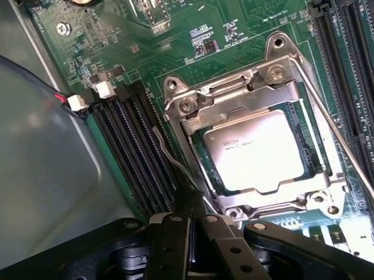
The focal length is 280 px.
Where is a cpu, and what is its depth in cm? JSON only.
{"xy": [255, 152], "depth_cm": 14.4}
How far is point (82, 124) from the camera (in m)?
0.17
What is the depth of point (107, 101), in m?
0.15
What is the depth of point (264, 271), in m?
0.07
